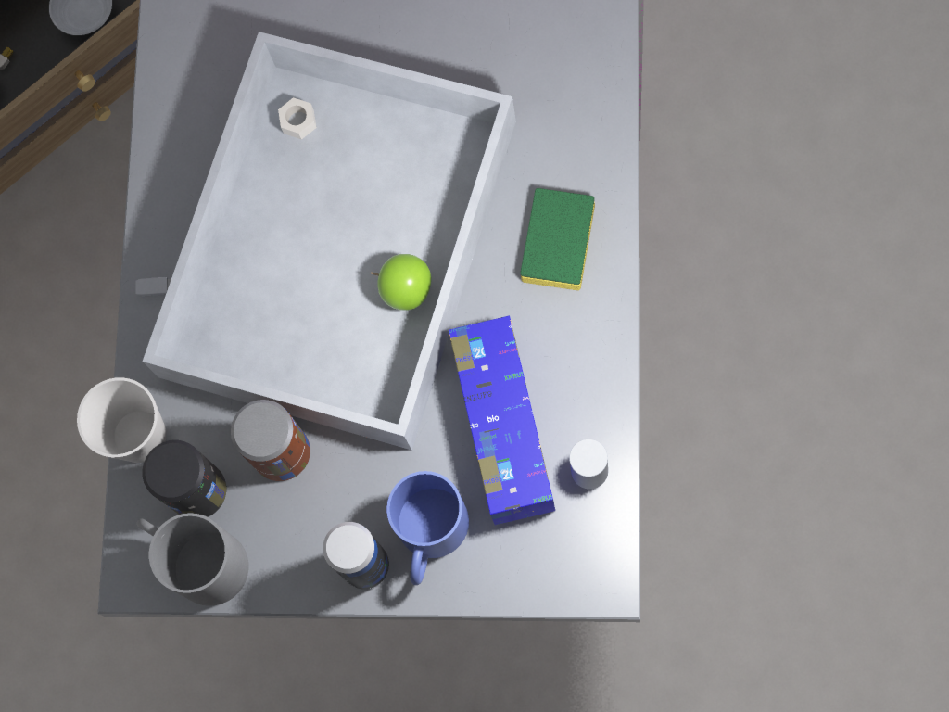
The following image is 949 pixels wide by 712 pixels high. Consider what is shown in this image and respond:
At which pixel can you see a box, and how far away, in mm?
(501,420), 2000 mm

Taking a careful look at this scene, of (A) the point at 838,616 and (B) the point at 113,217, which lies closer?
(A) the point at 838,616

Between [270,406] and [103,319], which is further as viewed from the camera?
[103,319]

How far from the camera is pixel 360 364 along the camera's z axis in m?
2.098

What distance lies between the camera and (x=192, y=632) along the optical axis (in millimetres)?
2996

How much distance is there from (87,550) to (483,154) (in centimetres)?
122.4

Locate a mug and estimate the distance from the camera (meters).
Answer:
[427, 518], 2.049 meters

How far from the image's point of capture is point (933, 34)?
315.1 centimetres

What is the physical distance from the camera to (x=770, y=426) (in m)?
3.007

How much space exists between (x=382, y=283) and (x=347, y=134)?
0.680ft

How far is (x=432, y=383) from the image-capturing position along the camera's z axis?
6.838 feet

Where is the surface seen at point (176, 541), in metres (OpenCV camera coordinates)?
(-0.321, 0.200, 2.029)

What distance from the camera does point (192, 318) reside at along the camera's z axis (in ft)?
6.978

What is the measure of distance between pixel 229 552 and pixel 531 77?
652 millimetres

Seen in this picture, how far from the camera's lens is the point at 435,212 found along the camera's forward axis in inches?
84.10

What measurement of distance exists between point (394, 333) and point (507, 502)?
253 millimetres

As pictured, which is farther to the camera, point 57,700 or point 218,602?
point 57,700

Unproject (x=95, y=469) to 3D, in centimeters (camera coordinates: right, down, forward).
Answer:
(-61.9, 18.6, 307.5)

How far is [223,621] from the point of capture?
2.997 meters
